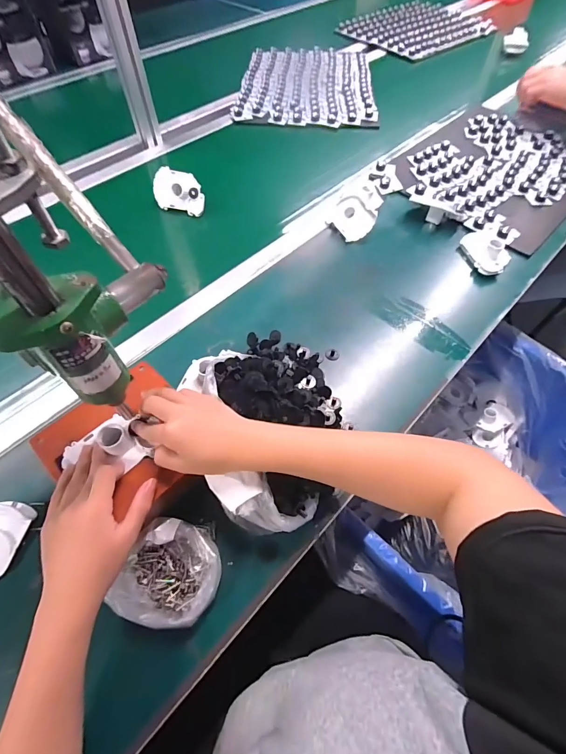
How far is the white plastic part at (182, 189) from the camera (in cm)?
70.0
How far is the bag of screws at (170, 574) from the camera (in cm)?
38.0
